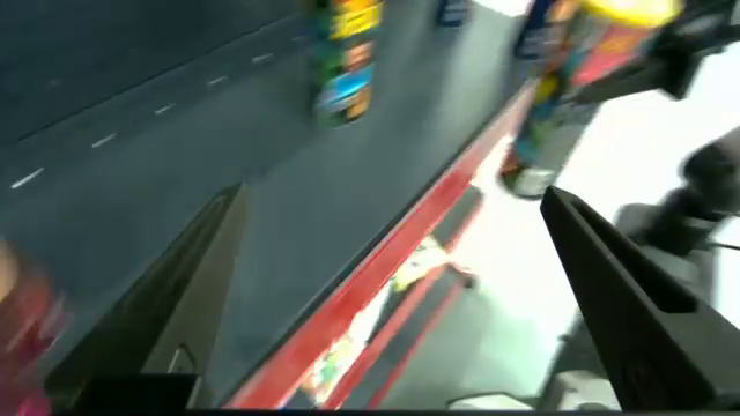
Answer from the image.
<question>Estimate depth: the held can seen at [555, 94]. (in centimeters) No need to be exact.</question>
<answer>Seen from the camera, the held can seen at [555, 94] lies at a depth of 37 centimeters.</answer>
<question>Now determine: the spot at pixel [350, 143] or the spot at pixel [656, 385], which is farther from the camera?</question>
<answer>For the spot at pixel [350, 143] versus the spot at pixel [656, 385], the deeper object is the spot at pixel [350, 143].</answer>
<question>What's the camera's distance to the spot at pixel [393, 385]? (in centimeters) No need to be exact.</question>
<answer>The depth at the spot at pixel [393, 385] is 112 centimeters.</answer>
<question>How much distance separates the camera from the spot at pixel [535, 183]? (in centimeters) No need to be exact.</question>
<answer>The spot at pixel [535, 183] lies at roughly 44 centimeters from the camera.</answer>
